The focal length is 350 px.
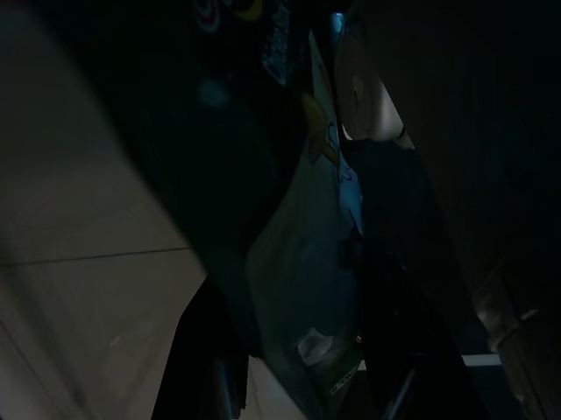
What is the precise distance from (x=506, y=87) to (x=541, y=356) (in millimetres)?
57

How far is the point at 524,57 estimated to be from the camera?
0.064m

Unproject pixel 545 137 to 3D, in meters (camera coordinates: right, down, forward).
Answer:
(0.048, -0.013, 0.063)

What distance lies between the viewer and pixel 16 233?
2.623 feet

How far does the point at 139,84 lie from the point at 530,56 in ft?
0.236

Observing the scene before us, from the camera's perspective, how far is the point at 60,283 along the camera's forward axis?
0.812 metres

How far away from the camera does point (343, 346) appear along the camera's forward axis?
8.1 cm

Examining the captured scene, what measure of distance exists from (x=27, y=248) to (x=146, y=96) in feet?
3.087

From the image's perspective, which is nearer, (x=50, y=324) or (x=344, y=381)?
(x=344, y=381)

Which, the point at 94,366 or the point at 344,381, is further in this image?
the point at 94,366

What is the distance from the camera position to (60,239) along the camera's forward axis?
0.803 m

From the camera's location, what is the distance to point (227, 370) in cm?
6.9

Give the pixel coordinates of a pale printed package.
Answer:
[307, 289]

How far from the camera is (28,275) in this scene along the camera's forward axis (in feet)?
2.683

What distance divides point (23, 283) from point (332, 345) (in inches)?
38.31

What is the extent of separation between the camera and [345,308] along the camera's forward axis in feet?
0.255

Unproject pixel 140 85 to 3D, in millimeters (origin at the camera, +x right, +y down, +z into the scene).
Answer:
(-26, -24, 65)
